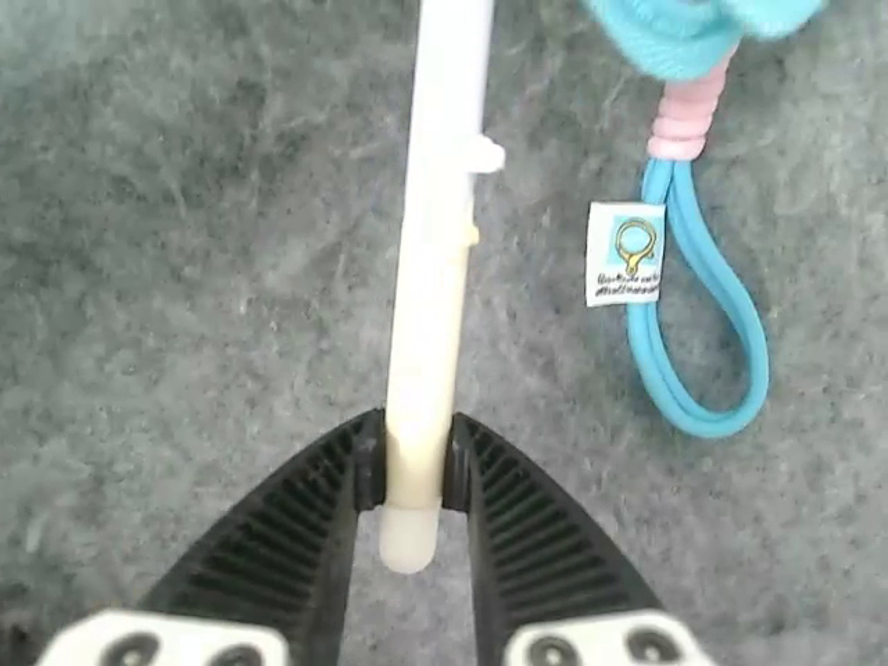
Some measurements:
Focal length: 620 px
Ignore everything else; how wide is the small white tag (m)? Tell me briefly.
My estimate is 0.024 meters.
